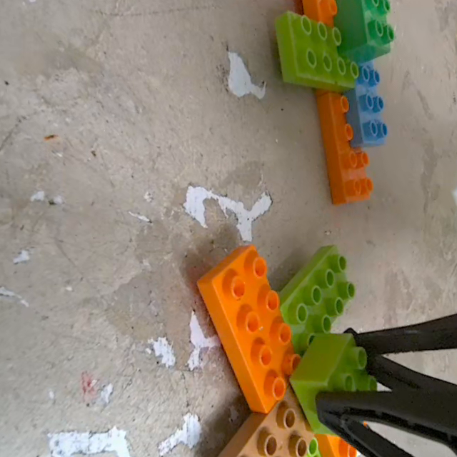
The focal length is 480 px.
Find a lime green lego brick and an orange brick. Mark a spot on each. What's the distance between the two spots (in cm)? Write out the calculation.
Lime green lego brick: at (314, 67), depth ~ 25.4 cm
Orange brick: at (243, 302), depth ~ 20.4 cm
Offset in the image plane ~ 12.0 cm
Depth offset = 25.4 - 20.4 = 5.0 cm
Total distance = sqrt(offset in the image plane**2 + depth offset**2) = sqrt(12.0**2 + 5.0**2) = 13.0 cm
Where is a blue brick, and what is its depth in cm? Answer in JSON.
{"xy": [366, 103], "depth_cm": 29.9}
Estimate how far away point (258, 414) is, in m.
0.214
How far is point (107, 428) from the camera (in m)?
0.173
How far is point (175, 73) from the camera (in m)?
0.211
